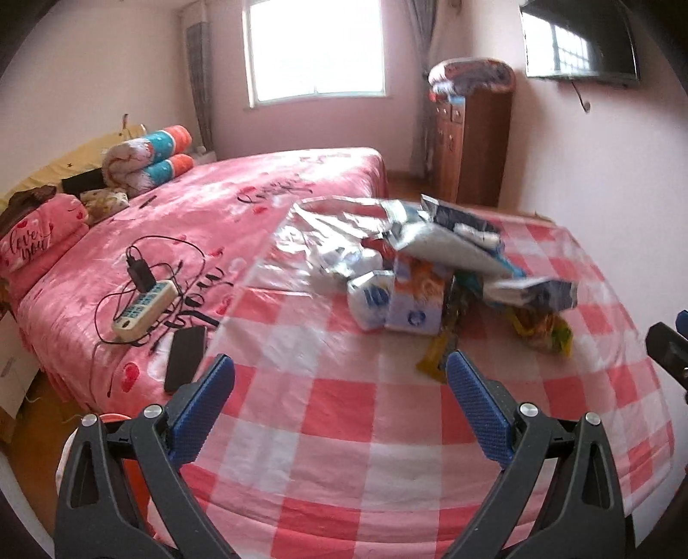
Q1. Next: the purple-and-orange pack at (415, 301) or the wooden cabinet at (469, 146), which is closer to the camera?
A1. the purple-and-orange pack

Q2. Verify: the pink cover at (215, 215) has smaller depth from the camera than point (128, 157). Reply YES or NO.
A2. YES

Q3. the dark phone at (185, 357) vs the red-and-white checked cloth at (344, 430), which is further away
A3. the dark phone

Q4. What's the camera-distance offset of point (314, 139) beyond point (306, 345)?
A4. 84.1 inches

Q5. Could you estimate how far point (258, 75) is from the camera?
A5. 82.1 inches

